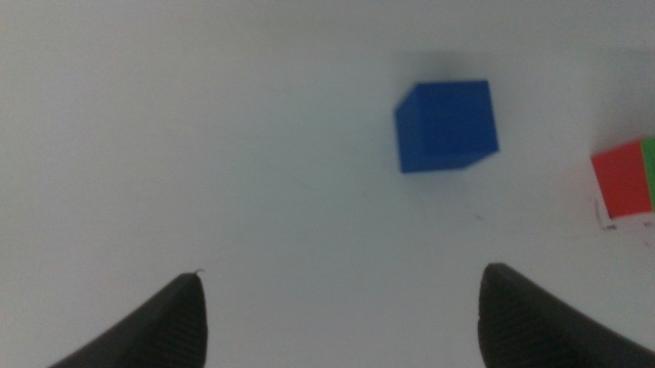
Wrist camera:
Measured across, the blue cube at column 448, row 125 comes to 0.069 meters.
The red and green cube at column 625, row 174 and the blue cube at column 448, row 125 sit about 0.138 meters from each other.
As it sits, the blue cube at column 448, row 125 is 0.052 meters tall.
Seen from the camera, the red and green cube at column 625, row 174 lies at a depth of 0.330 meters.
